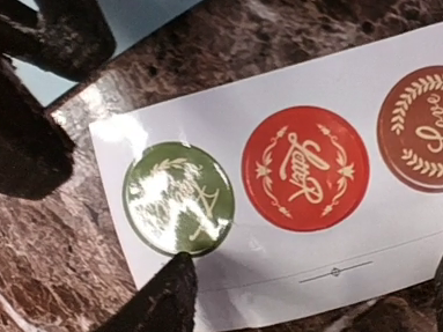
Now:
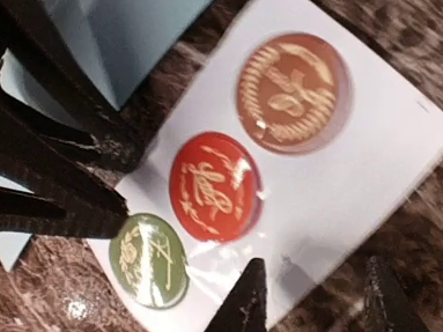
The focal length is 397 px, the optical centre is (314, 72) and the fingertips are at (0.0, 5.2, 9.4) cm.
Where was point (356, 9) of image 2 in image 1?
[441, 12]
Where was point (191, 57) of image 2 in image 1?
[248, 4]
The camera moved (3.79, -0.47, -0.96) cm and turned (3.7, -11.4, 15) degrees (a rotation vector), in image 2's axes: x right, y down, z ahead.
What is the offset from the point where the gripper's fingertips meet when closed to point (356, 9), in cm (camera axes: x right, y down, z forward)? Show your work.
In image 1: (441, 12)
Lens distortion: small
Corrected for the turn = (441, 12) rotated by (-3.7, 11.4, -15) degrees = (514, -10)
Shift in x = 514 - 356 = 158 px
Pixels from centre = 514 - 314 = 200 px
Depth = (focal length * move right - pixels from centre * move ahead) / shift = (397 * 3.79 - 200 * (-0.96)) / 158 = (1504.63 - (-192)) / 158 = 1696.63 / 158 = 10.7 cm
Right of the camera = (x - centre x) * depth / focal length = (356 - 314) * 10.7 / 397 = 1.1 cm
Down from the camera = (y - centre y) * depth / focal length = (9 - 72) * 10.7 / 397 = -1.7 cm
From the fingertips = (right, down, depth) - fingertips = (1.1, -1.7, 10.7) - (0.0, 5.2, 9.4) = (1.1, -6.9, 1.3) cm
Between the fingers? no
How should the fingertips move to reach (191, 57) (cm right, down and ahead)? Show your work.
In image 1: (248, 4)
Lens distortion: small
Corrected for the turn = (248, 4) rotated by (-3.7, 11.4, -15) degrees = (315, 40)
Shift in x = 315 - 191 = 124 px
Pixels from centre = 315 - 314 = 1 px
Depth = (focal length * move right - pixels from centre * move ahead) / shift = (397 * 3.79 - 1 * (-0.96)) / 124 = (1504.63 - (-0.96)) / 124 = 1505.59 / 124 = 12.1 cm
Right of the camera ~ -3.9 cm
Down from the camera ~ -0.5 cm
From the fingertips = (right, down, depth) - fingertips = (-3.9, -0.5, 12.1) - (0.0, 5.2, 9.4) = (-3.9, -5.7, 2.7) cm
Between the fingers? no
